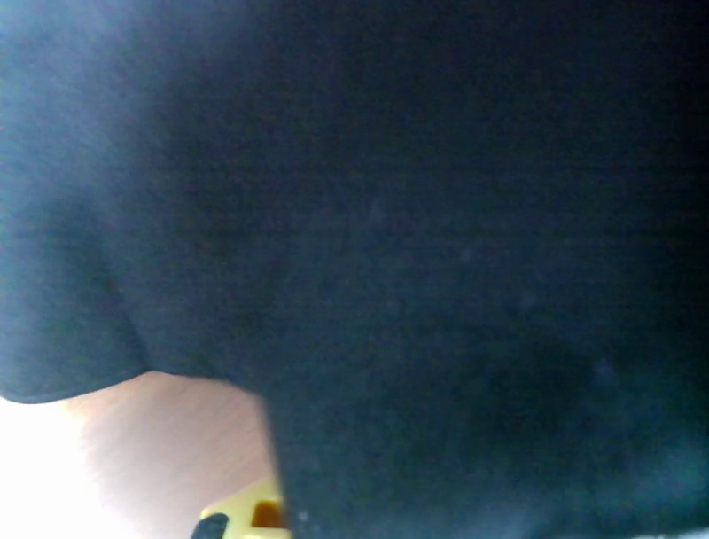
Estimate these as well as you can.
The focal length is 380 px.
The point at (65, 439) is at a depth of 12.9 cm.
The image puts the point at (105, 517) at a depth of 11.8 cm.
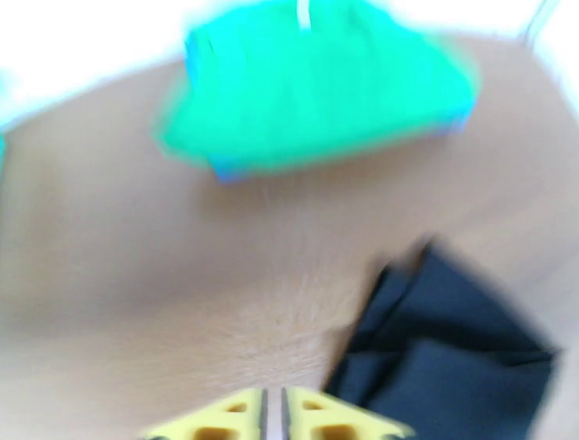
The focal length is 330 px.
The point at (331, 342) is at a depth of 21.5 cm.
The image puts the point at (118, 428) at a depth of 18.1 cm.
